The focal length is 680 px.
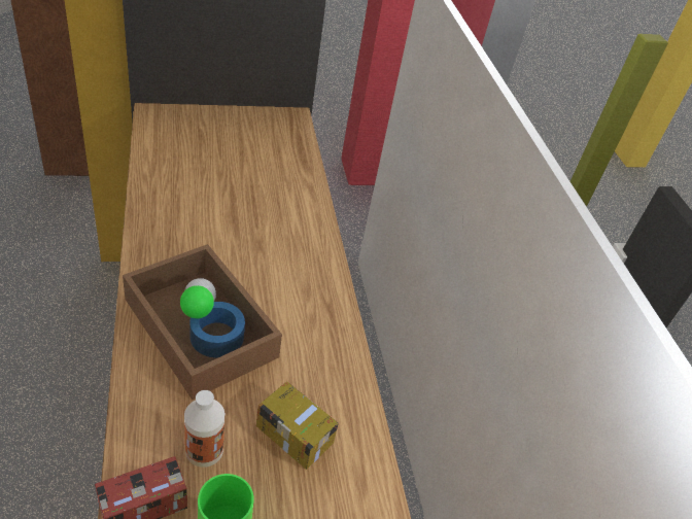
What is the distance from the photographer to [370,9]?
262.4 centimetres

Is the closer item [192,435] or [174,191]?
[192,435]

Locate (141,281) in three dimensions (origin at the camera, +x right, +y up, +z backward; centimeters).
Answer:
(-43.3, -4.7, -143.3)

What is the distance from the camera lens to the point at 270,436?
4.129ft

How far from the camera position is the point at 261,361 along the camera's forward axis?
4.492 ft

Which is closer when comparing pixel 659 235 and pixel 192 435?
pixel 192 435

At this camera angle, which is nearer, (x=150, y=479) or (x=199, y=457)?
(x=150, y=479)

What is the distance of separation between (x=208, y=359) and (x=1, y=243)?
1503 mm

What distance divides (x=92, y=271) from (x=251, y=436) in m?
1.418

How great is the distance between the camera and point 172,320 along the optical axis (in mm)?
1428

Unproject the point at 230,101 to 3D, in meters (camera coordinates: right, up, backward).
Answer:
(-0.351, 0.479, -2.059)

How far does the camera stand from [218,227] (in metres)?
1.665

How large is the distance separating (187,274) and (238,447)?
439 millimetres

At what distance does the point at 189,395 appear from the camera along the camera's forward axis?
1302 millimetres

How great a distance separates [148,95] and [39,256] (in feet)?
2.774

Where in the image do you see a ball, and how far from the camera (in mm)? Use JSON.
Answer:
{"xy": [197, 302], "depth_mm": 1335}

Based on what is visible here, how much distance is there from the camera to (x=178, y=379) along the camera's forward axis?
1.327 meters

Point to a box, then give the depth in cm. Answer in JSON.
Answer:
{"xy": [297, 424], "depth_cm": 121.4}

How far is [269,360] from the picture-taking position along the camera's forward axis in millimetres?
1387
